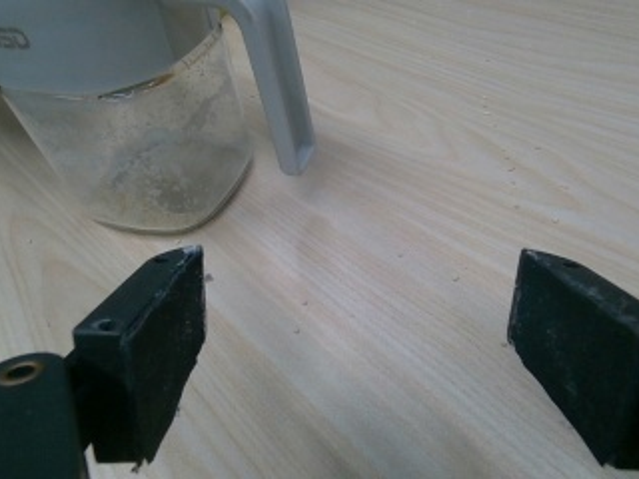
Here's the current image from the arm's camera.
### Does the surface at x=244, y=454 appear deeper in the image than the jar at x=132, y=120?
no

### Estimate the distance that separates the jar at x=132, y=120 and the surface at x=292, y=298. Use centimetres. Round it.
roughly 8 cm

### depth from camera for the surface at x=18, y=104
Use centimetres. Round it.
roughly 14 cm

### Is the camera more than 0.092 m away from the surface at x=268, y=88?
yes

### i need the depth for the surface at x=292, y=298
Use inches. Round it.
roughly 6 in

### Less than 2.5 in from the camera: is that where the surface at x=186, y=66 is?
no

